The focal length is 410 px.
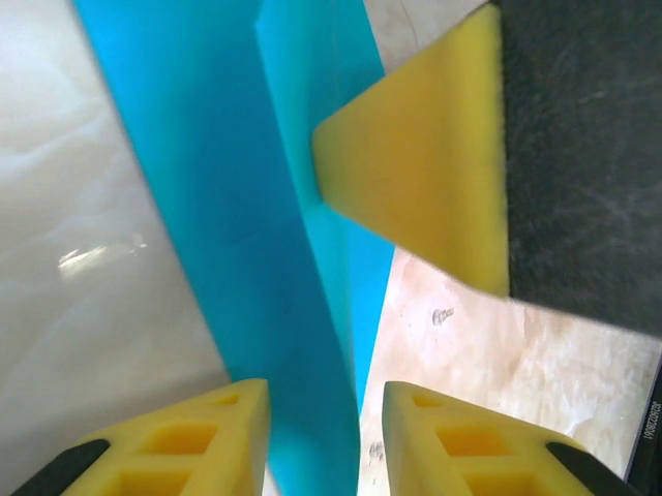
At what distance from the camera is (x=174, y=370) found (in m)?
0.09

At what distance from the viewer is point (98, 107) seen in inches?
3.29

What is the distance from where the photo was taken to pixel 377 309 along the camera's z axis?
0.431 feet

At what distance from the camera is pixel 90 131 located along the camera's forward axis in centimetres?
8.2

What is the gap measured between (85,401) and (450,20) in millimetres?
190

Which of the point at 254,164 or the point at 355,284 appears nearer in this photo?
the point at 254,164

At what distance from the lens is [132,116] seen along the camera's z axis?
86mm

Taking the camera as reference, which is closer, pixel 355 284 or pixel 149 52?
pixel 149 52

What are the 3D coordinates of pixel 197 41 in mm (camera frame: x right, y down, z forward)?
(-28, -47, 90)

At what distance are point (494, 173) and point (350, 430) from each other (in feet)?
0.28

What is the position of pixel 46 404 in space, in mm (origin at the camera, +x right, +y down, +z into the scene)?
(-52, 29, 75)

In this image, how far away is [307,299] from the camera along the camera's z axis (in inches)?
3.91

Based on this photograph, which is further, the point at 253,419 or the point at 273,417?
the point at 273,417

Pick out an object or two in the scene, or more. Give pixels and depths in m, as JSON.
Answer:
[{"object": "paper", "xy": [239, 155], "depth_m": 0.094}]

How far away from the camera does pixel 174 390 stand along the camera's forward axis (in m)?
0.09

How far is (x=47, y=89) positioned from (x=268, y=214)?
5.0 cm

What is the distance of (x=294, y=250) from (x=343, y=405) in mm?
42

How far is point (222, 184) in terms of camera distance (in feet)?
0.31
